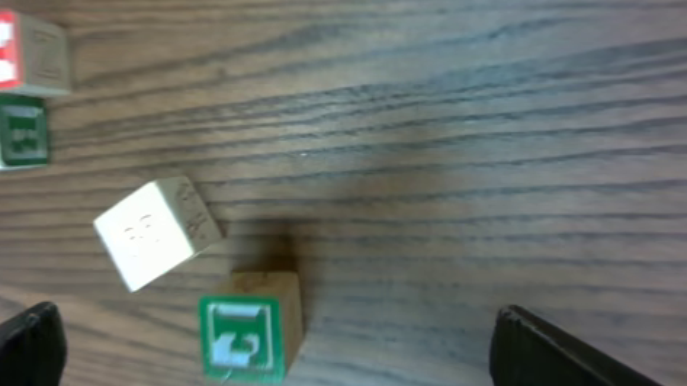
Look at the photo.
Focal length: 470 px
If someone accidentally deleted half the image and the red-bordered white cube at (12,48) survived, which half went, left or right? right
Poking the red-bordered white cube at (12,48) so it moves toward the image's vertical centre line: right or left side? left
